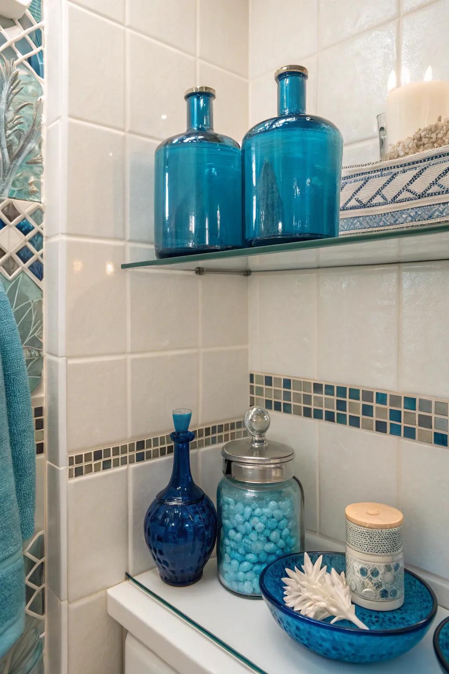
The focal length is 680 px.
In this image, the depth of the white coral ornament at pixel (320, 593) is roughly 76.7 cm.
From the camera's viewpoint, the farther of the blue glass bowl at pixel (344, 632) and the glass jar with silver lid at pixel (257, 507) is the glass jar with silver lid.
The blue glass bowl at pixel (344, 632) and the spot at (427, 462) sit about 25.5 cm from each other.
